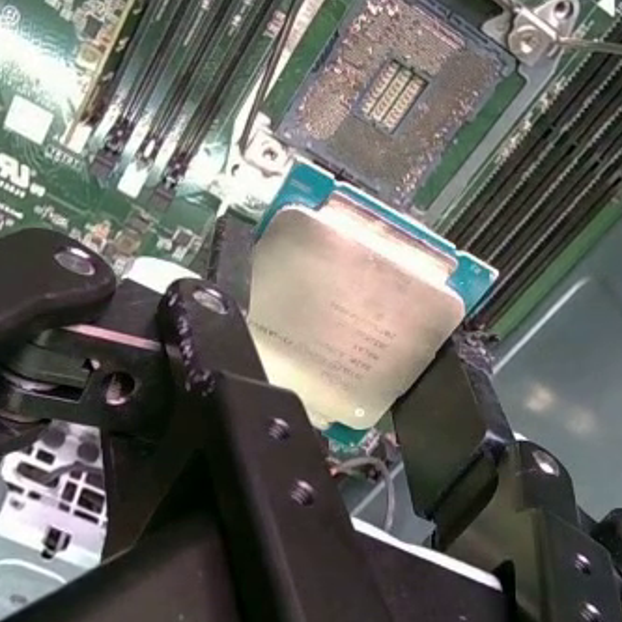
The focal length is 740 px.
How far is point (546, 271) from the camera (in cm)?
26.4
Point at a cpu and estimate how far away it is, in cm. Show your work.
Location: (352, 327)
Edges: (252, 252), (430, 361)
Span in the image = √((430 - 252)² + (361 - 252)²) = 209 px
True span ≈ 4.2 cm
Depth = focal length × true span / span in the image = 740 × 4.2 / 209 = 14.9 cm
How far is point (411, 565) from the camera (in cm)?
8.8
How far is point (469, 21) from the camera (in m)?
0.216
